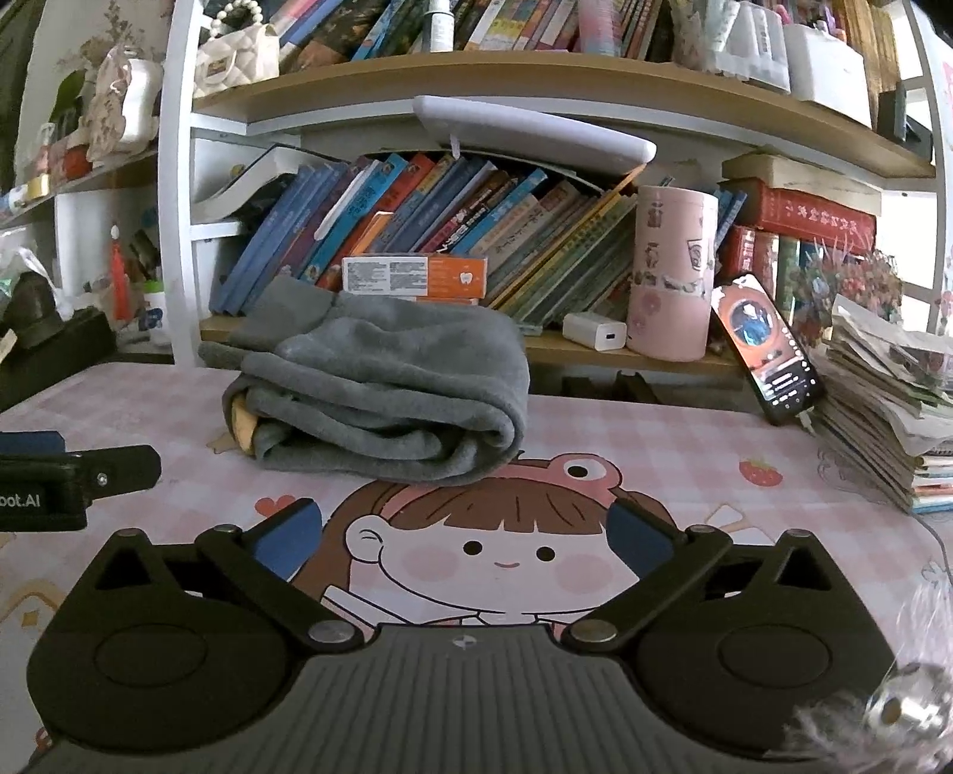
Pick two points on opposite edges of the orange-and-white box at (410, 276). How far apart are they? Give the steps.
True span ≈ 14.7 cm
Edge pixels: (342, 276), (486, 276)
Apparent span = 486 − 342 = 144 px
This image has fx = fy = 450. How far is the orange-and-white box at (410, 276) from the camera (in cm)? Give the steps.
Depth = focal length × true span ÷ apparent span = 450 × 14.7 ÷ 144 = 45.9 cm
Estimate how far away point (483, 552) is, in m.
0.22
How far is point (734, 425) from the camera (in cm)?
35.3
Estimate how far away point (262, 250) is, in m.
0.51
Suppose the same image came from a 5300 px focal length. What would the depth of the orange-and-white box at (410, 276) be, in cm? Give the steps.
Depth = focal length × true span ÷ apparent span = 5300 × 14.7 ÷ 144 = 541.0 cm
